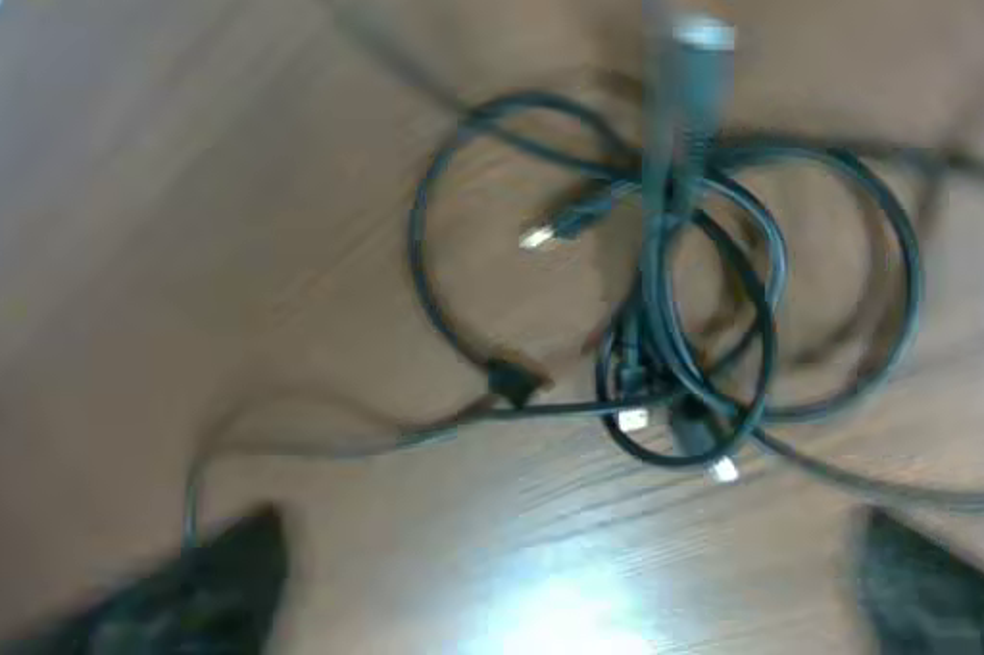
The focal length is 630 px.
Measured from the fingertips, the knot at (658, 294) is 6.4 inches away.
